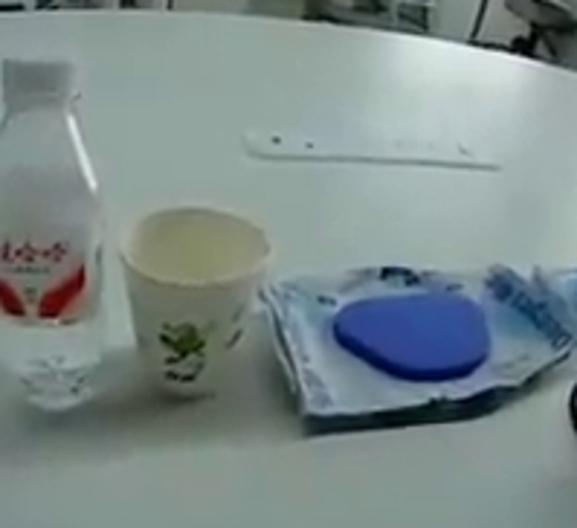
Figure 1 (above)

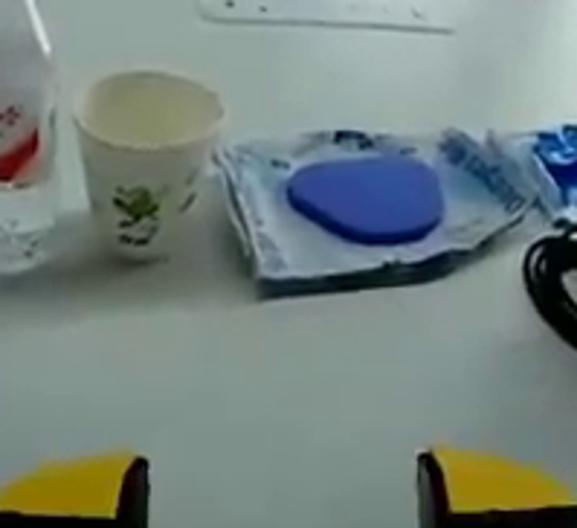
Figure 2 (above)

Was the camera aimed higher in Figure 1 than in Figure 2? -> yes
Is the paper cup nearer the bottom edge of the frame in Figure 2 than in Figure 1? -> no
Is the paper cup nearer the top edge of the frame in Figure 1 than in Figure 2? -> no
